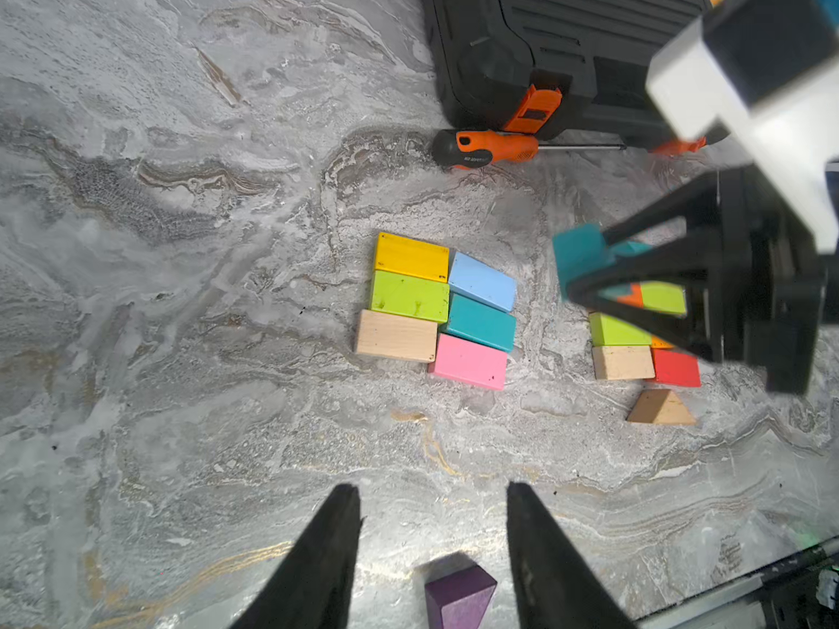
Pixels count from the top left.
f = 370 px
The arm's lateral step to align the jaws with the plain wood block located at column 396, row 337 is 1.1 inches left.
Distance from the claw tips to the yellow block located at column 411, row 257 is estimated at 8.3 inches.
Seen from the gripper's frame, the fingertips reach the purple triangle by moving 0.6 inches right, 7.0 inches down and 2.6 inches forward.
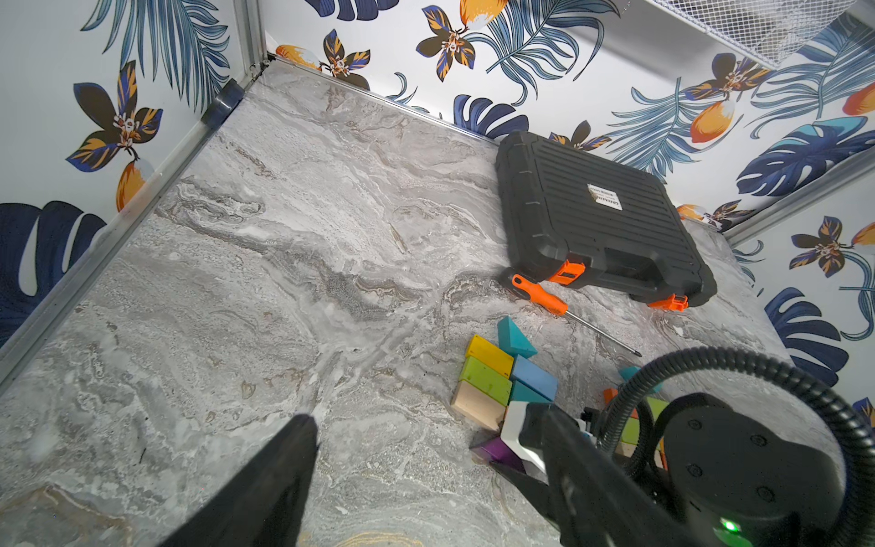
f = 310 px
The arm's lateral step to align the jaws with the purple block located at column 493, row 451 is 2.7 inches right.
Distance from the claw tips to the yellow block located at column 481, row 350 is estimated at 12.1 inches.
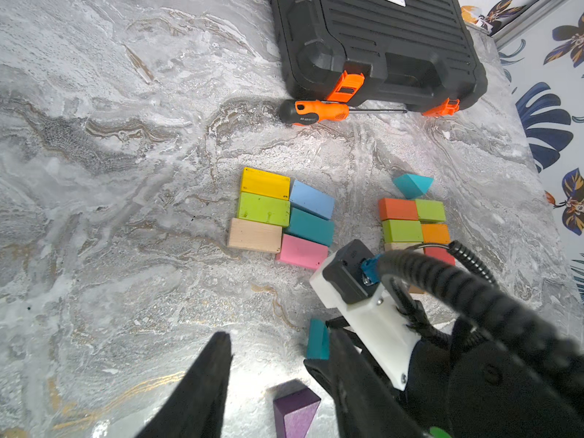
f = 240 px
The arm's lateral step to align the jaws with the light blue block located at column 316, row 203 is 1.8 inches right.
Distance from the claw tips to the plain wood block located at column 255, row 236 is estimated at 7.1 inches.
